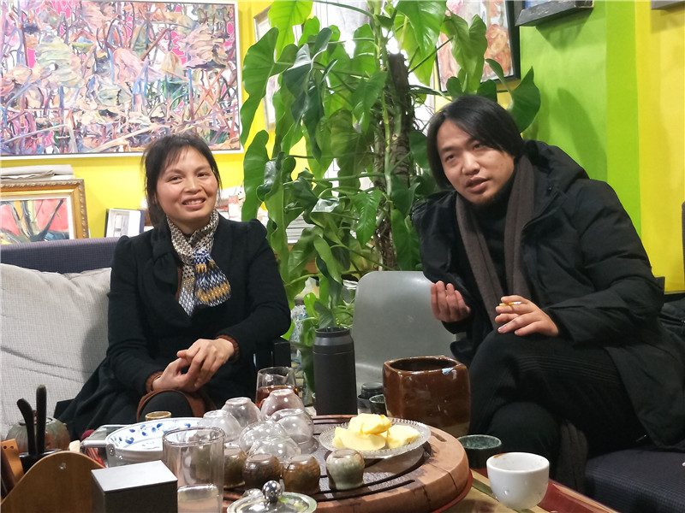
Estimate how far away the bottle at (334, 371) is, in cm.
88.0
